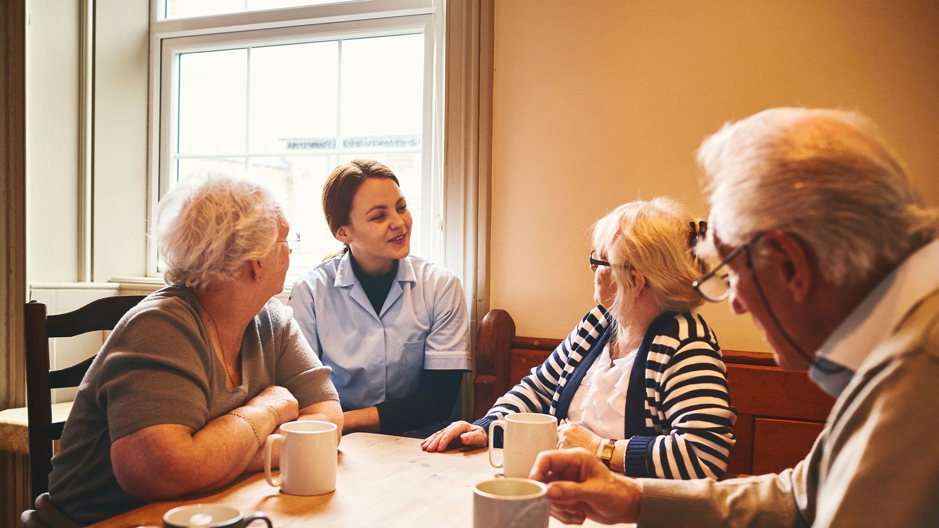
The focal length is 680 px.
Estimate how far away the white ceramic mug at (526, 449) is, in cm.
117.5
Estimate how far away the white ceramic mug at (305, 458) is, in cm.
109.2
